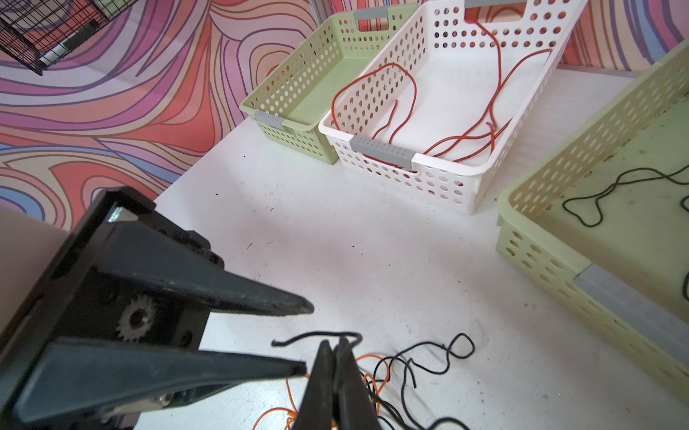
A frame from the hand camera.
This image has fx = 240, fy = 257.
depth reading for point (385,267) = 27.6 cm
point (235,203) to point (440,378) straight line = 38.4 cm
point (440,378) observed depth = 20.8 cm
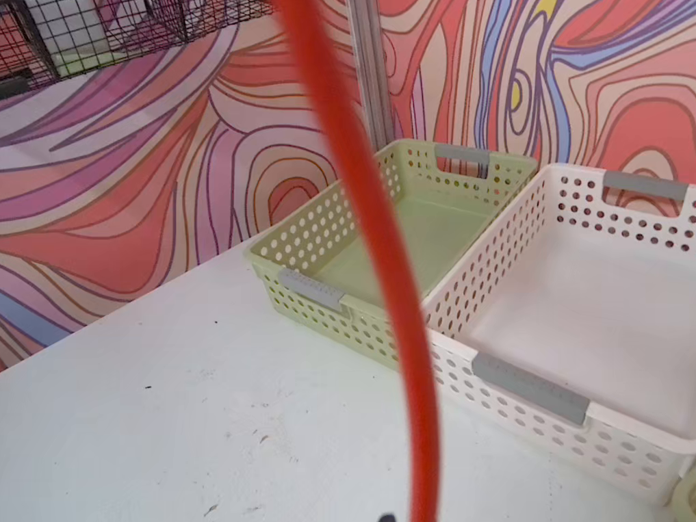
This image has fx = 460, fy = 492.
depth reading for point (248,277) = 60.8 cm
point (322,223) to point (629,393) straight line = 36.9 cm
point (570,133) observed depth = 53.5 cm
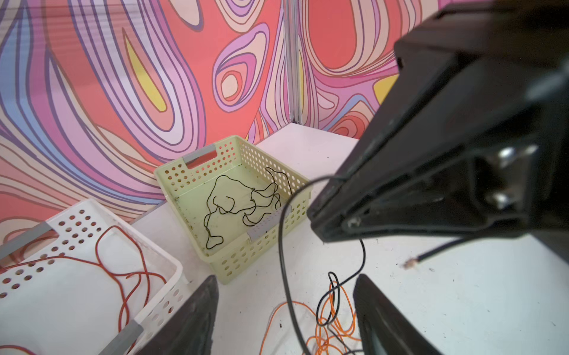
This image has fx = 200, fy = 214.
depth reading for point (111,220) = 36.4 cm
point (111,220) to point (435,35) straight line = 49.4 cm
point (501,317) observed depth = 25.5 cm
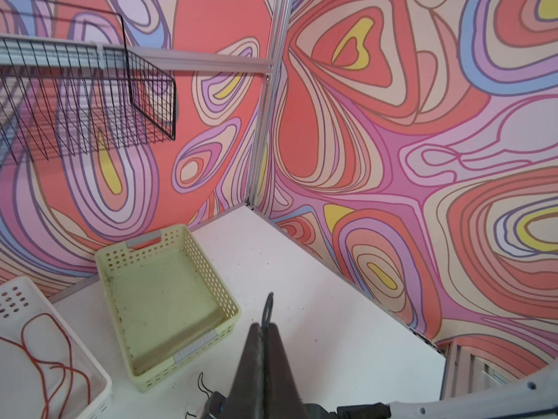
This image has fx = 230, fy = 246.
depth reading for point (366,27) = 52.6 cm
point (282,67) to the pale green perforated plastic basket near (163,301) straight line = 66.9 cm
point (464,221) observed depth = 54.0 cm
